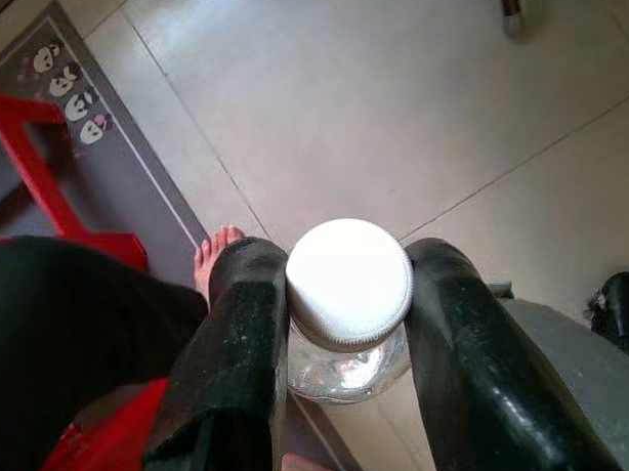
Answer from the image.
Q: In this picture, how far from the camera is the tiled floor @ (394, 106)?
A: 645mm
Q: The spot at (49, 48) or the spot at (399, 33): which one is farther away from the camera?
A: the spot at (49, 48)
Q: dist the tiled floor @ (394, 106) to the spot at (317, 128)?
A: 125mm
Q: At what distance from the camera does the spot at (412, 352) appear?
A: 87mm
